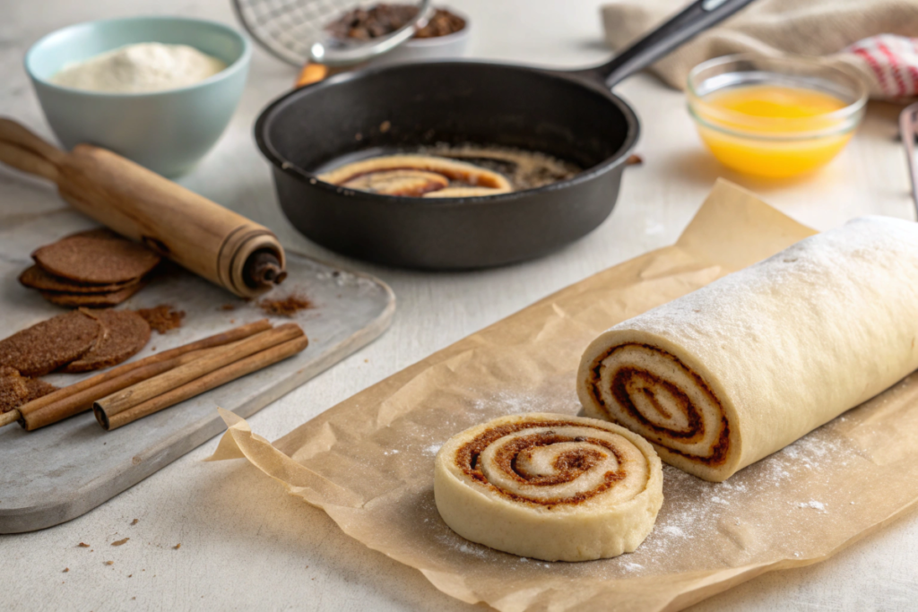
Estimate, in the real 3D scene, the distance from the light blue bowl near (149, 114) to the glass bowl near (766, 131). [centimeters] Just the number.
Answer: 34.3
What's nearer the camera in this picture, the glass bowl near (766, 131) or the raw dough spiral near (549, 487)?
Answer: raw dough spiral
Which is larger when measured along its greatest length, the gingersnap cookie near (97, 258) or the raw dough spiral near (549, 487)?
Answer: raw dough spiral
